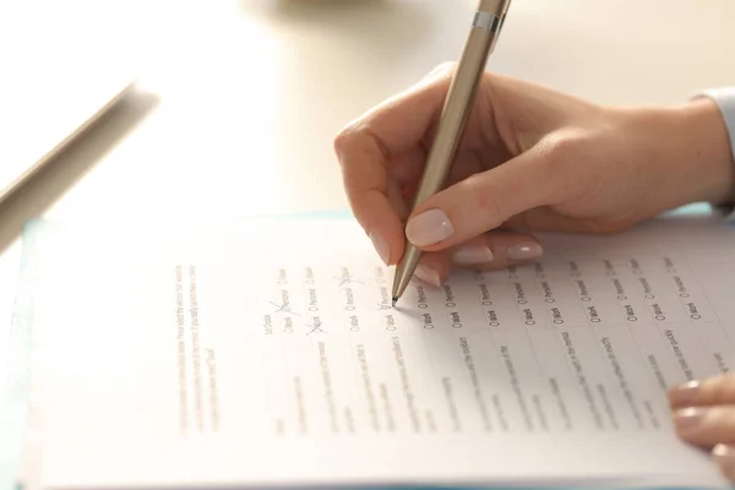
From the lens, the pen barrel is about 51 centimetres away.
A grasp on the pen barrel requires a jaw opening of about 1 centimetre.
